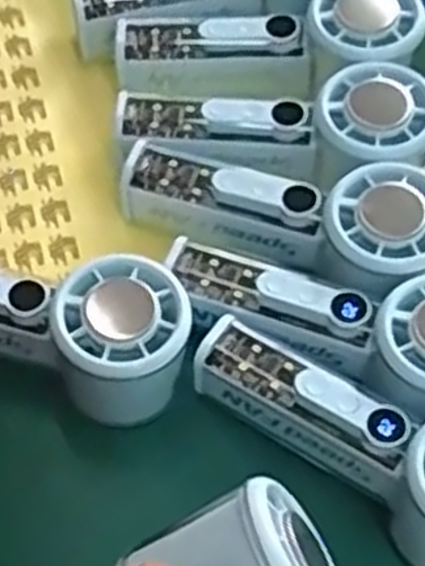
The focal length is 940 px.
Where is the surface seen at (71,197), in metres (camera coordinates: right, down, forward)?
(-0.070, -0.042, 0.471)

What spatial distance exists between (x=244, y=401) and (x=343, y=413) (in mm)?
45

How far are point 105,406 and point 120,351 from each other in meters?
0.050

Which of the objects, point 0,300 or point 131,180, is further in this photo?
point 131,180

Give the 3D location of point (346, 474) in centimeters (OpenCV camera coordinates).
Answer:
(5.7, 8.1, 39.5)

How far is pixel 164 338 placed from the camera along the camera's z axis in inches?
15.22

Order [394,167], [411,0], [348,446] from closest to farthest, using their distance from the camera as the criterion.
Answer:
[348,446]
[394,167]
[411,0]

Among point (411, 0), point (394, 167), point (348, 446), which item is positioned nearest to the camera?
point (348, 446)

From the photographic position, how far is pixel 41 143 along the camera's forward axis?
483 mm

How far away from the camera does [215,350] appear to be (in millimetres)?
407

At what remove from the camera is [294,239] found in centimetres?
44.2

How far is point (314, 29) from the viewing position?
1.596ft

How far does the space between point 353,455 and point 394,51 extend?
8.08 inches

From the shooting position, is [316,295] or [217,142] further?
[217,142]

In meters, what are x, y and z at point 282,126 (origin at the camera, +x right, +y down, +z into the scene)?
(0.033, -0.074, 0.462)

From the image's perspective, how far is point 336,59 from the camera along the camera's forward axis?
0.478m

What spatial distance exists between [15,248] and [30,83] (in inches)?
3.96

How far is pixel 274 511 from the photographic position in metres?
0.291

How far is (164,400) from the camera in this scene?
422 millimetres

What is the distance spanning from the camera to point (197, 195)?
0.448 metres

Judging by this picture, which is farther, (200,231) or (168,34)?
(168,34)

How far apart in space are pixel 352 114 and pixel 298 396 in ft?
0.466

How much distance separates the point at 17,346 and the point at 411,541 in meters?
0.188
